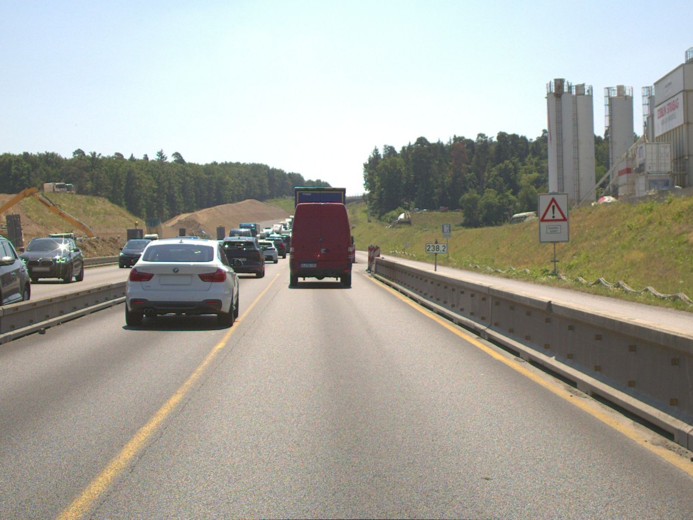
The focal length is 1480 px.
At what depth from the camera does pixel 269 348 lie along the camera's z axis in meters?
20.3

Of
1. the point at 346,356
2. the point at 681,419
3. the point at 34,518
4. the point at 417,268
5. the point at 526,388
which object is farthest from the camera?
the point at 417,268

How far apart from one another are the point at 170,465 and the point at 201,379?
5944mm

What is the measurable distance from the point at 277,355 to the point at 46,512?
11015mm

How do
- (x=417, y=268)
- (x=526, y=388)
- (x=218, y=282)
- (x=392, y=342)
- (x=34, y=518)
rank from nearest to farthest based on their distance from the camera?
(x=34, y=518)
(x=526, y=388)
(x=392, y=342)
(x=218, y=282)
(x=417, y=268)

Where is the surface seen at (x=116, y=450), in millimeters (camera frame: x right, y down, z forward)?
(-1648, 1353, 10630)

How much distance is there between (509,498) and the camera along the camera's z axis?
8792 millimetres

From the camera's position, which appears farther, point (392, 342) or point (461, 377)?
point (392, 342)

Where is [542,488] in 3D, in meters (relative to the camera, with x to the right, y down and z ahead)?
(1.21, 1.40, 9.14)

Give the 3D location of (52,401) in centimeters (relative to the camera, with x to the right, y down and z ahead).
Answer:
(-272, 130, 1374)

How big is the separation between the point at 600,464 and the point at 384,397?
15.1 ft

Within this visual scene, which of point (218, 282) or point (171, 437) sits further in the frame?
point (218, 282)

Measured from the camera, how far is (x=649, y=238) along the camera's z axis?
6322 cm

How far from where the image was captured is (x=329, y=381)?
629 inches

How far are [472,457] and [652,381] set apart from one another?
2708 mm

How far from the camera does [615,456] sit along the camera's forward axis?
10.4 metres

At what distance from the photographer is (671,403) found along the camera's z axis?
11844 mm

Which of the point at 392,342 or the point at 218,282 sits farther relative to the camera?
the point at 218,282

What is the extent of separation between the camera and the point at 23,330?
863 inches

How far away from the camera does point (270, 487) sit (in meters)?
9.02

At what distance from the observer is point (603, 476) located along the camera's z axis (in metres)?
9.66

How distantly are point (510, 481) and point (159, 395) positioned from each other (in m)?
5.68

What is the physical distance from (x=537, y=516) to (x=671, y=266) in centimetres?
4655
